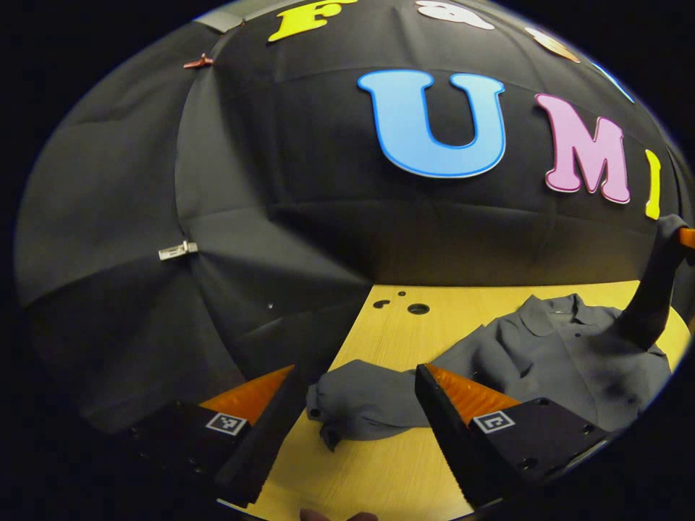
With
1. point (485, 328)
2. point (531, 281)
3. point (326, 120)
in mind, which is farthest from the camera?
point (531, 281)

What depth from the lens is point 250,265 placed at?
55.0 cm

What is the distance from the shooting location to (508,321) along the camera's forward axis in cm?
38.3

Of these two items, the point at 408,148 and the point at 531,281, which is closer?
the point at 408,148

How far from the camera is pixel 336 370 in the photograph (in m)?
0.327

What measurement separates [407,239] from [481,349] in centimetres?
34.1

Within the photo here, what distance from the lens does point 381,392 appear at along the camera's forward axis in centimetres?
27.5

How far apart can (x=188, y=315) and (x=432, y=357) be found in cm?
53.0

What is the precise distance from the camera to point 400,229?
541 mm

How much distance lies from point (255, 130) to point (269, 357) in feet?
2.255

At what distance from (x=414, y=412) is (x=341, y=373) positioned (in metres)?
0.134

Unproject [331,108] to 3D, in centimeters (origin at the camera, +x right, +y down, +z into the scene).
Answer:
(-3.8, -38.0, 40.5)

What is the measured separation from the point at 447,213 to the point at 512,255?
23.4 centimetres

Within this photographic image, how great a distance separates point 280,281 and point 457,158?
54.2 cm

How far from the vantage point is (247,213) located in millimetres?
533

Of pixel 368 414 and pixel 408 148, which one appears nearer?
pixel 368 414

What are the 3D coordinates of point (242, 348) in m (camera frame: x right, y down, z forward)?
(-0.288, 0.270, 0.545)

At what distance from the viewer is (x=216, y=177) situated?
47.2 cm

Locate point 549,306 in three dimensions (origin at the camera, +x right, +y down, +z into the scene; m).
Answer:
(0.489, 0.125, 0.394)

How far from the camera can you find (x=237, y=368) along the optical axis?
1.750 feet

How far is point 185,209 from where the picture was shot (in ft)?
1.444

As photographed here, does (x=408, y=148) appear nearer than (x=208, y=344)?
Yes

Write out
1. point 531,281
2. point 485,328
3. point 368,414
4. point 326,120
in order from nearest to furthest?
point 368,414
point 485,328
point 326,120
point 531,281
